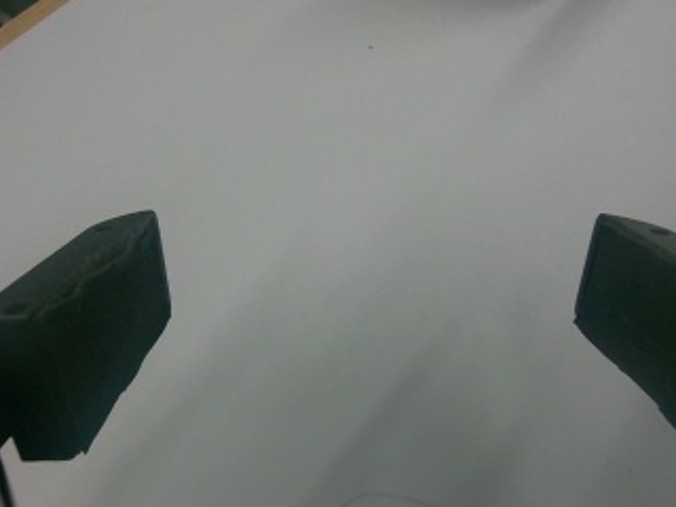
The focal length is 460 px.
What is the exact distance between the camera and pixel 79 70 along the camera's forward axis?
11.54 inches

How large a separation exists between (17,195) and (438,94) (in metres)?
0.216

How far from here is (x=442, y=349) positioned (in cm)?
14.2

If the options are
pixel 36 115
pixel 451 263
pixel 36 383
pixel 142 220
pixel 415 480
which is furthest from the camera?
pixel 36 115

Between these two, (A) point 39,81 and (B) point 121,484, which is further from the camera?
(A) point 39,81

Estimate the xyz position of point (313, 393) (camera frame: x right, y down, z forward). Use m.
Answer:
(-0.008, 0.044, 0.144)

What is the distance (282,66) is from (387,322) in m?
0.158

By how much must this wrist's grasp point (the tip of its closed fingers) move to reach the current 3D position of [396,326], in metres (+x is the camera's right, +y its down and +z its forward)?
(0.013, 0.028, 0.042)

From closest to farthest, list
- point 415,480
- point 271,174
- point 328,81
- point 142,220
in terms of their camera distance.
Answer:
point 142,220 < point 415,480 < point 271,174 < point 328,81

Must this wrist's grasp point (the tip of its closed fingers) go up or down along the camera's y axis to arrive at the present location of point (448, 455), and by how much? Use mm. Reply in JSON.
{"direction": "down", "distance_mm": 60}

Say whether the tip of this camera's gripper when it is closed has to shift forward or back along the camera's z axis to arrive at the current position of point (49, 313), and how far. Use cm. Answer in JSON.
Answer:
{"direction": "back", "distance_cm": 4.5}

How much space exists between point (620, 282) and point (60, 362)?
0.299 feet

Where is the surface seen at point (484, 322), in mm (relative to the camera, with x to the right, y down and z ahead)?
(46, 22, 143)

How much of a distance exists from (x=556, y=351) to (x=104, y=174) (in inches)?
8.48

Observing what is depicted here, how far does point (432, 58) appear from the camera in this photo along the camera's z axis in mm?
217

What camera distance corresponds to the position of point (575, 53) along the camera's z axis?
0.641ft

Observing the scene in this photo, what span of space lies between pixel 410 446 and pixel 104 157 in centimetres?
20.6

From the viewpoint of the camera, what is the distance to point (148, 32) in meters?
0.298

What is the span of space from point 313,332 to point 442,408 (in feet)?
0.158

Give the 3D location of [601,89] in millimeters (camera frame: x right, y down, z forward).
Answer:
(105, -66, 182)

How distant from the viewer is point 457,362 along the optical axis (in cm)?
13.9

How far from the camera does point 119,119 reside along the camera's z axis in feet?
0.829

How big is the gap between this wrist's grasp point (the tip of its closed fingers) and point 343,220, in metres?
0.071

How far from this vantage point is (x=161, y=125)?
0.787 ft

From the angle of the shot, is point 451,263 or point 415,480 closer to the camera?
point 415,480

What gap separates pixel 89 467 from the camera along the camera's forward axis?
148 millimetres

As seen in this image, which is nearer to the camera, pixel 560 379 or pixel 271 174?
pixel 560 379
